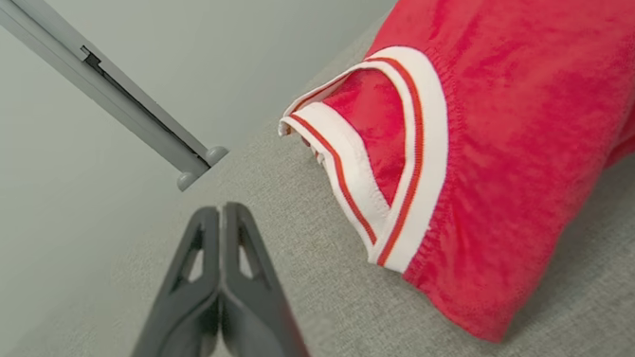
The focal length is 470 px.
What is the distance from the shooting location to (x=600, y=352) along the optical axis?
0.163 m

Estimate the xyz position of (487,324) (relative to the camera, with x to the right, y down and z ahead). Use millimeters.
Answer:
(57, 50, 175)

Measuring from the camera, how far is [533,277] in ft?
0.565

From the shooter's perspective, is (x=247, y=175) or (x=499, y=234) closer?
(x=499, y=234)

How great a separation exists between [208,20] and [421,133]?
1.790 feet

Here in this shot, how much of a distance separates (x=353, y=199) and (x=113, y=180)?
637 millimetres

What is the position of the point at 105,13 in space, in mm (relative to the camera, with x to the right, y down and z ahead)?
(-302, -239, 624)

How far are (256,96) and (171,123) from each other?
5.70 inches

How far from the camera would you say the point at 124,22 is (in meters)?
0.636

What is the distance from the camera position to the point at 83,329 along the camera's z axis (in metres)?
0.409

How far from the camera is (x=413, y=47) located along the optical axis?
0.237 m

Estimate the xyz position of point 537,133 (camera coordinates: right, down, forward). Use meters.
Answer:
(0.073, -0.015, 0.177)

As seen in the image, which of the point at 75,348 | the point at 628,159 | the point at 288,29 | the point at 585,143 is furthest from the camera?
the point at 288,29

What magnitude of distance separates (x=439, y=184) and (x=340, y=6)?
0.577 m

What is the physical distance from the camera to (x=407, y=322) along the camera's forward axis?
206mm

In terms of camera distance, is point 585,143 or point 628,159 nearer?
point 585,143

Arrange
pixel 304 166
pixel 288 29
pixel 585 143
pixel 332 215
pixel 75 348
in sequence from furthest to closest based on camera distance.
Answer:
1. pixel 288 29
2. pixel 75 348
3. pixel 304 166
4. pixel 332 215
5. pixel 585 143

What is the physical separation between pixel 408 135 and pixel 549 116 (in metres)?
0.053

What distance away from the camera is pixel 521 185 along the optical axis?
0.580ft

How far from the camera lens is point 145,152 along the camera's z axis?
2.430ft

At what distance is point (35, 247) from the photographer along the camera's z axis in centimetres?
76.0

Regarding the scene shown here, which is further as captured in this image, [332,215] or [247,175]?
[247,175]

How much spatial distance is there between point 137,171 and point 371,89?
60.1 centimetres
